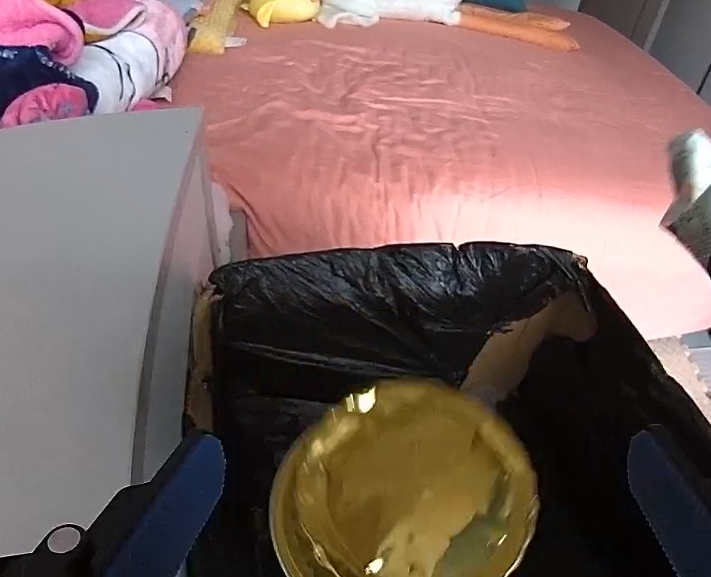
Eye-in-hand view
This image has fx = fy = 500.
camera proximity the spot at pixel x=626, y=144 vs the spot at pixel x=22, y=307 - The spot at pixel x=22, y=307
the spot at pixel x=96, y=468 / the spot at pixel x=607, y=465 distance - 38.6 cm
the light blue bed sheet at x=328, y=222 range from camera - No light blue bed sheet visible
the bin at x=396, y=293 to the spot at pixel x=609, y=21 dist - 295.4 cm
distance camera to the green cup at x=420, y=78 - Not visible
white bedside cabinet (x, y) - x=26, y=293
